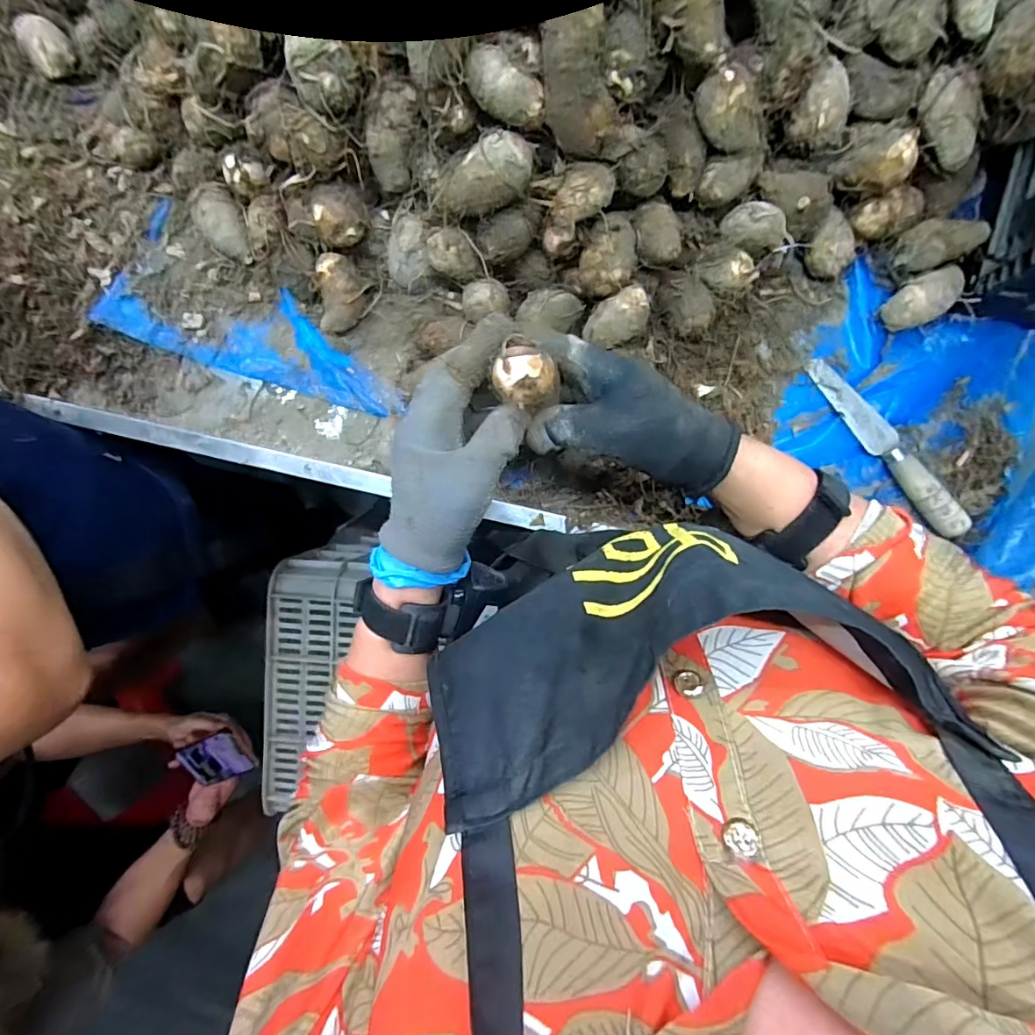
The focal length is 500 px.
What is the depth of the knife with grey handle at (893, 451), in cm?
45.1
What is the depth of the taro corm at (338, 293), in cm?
45.7
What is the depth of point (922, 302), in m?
0.424
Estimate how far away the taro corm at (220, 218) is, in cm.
45.9
